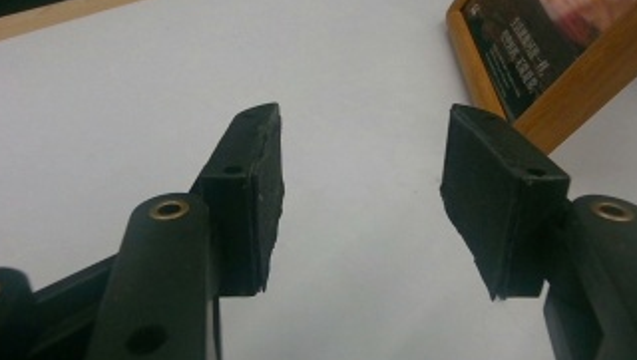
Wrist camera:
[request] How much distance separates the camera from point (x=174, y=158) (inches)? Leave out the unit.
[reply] 8.9
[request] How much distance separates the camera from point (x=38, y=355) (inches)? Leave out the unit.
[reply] 2.5
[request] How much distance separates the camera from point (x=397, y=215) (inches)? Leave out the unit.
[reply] 7.8
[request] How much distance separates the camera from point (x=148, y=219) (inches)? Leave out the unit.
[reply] 3.0
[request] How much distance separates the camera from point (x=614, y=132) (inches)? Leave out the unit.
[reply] 9.7
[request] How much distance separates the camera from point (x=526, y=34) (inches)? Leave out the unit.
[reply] 9.3
